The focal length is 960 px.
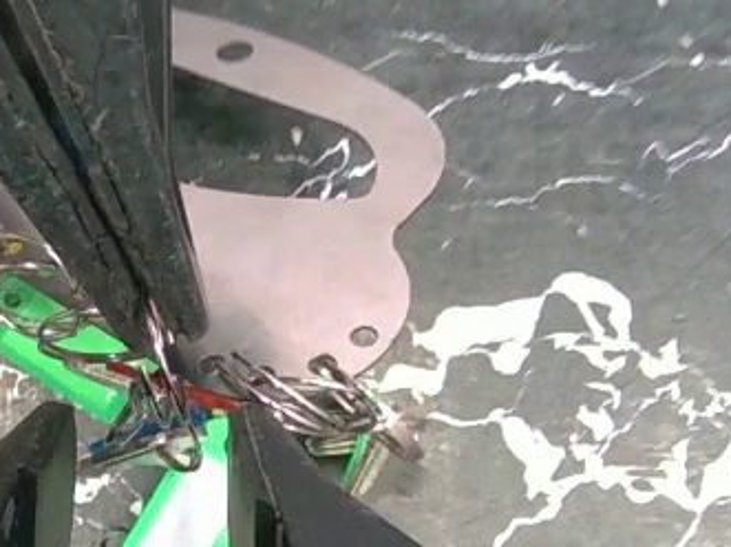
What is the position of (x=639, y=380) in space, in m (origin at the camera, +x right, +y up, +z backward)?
(0.063, -0.026, -0.241)

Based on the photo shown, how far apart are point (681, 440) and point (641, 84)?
0.087 m

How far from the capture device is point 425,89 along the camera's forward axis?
0.244 m

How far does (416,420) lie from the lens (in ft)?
0.754

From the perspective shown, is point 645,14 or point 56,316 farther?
point 645,14

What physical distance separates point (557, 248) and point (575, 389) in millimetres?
34

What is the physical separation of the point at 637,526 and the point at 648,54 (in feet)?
0.378

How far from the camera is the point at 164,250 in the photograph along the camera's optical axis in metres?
0.129

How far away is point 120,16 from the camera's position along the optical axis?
0.107m

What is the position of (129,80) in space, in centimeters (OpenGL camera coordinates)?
(-2.8, 2.3, -11.2)

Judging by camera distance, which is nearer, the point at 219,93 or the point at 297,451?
the point at 297,451

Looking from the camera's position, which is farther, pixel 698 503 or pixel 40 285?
pixel 698 503

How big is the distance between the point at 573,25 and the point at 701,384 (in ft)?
0.306

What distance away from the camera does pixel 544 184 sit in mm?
245

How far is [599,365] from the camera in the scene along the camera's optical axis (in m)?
0.240

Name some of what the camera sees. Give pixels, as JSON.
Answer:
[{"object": "keyring", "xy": [297, 245]}]

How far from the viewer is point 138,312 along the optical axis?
0.138 meters

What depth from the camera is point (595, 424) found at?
237 millimetres
